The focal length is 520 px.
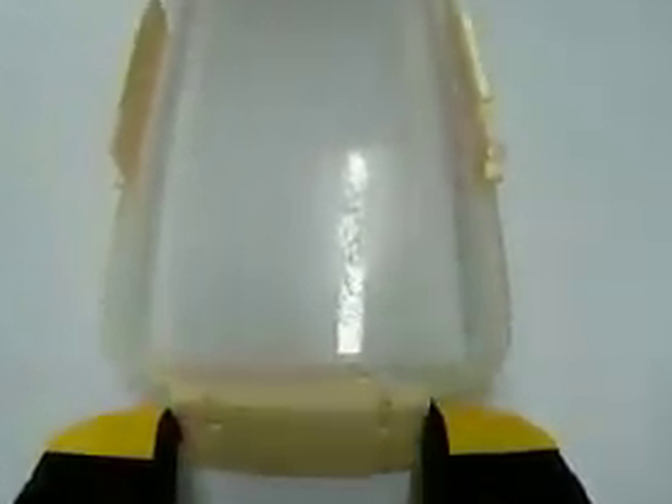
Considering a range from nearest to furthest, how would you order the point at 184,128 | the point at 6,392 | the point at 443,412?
the point at 443,412, the point at 6,392, the point at 184,128

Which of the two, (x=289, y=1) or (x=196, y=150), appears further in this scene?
(x=289, y=1)

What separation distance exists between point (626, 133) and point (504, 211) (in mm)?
61

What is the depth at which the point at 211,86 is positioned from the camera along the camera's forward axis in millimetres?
168

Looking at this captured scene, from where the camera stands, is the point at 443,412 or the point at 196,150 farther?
the point at 196,150

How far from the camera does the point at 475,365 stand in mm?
135

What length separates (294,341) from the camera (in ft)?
0.454

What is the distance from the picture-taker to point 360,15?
17.8 centimetres

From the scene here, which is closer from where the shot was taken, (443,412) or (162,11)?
(443,412)

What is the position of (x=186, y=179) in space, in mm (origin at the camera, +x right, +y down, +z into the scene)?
(-47, -22, 156)

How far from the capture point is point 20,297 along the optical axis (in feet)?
0.471

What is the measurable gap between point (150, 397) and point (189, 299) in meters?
0.030

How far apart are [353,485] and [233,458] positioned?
0.031 m

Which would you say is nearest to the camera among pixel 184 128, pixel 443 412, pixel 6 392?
pixel 443 412

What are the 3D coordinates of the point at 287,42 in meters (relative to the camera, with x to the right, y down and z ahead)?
(-0.018, -0.074, 0.174)

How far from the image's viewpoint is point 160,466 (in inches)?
3.46

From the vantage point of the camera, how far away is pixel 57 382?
13.5cm

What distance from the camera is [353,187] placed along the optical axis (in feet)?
0.508

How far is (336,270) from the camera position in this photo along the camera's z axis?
0.146 m

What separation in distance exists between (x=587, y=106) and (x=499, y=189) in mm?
52

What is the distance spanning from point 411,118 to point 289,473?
113 millimetres

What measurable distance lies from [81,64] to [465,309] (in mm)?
164

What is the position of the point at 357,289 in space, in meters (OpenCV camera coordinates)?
(0.006, 0.011, 0.144)
